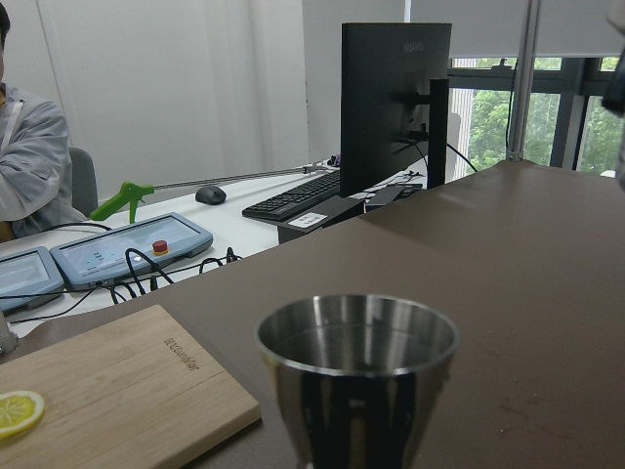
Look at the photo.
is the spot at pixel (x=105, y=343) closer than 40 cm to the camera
no
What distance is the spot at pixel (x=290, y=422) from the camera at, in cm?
roughly 21.2 cm
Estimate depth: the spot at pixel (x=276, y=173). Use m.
roughly 1.526 m
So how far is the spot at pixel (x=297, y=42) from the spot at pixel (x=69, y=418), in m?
roughly 2.153 m
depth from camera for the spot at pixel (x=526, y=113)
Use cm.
roughly 116.4 cm
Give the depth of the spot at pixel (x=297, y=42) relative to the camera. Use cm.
roughly 224.2 cm
